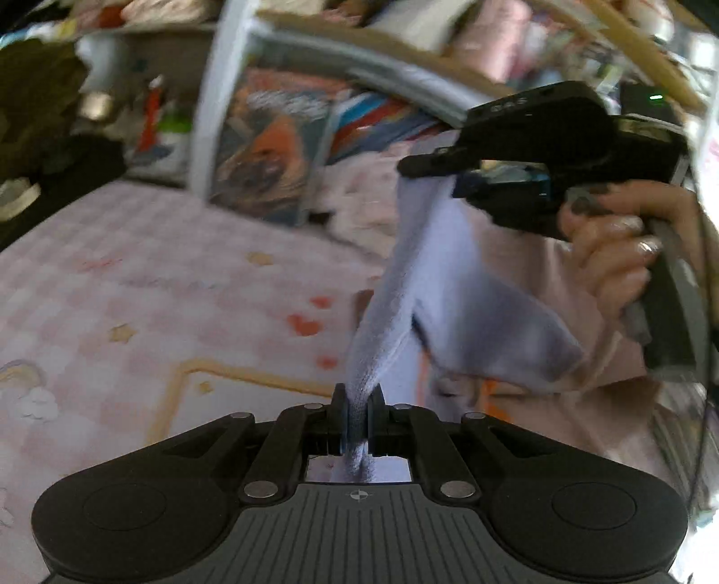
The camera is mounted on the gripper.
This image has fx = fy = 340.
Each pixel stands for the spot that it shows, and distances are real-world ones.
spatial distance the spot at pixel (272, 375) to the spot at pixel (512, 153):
23.4 cm
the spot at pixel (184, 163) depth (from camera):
51.8 cm
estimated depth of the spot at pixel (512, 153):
17.0 cm
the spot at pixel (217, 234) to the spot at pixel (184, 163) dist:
24.7 cm
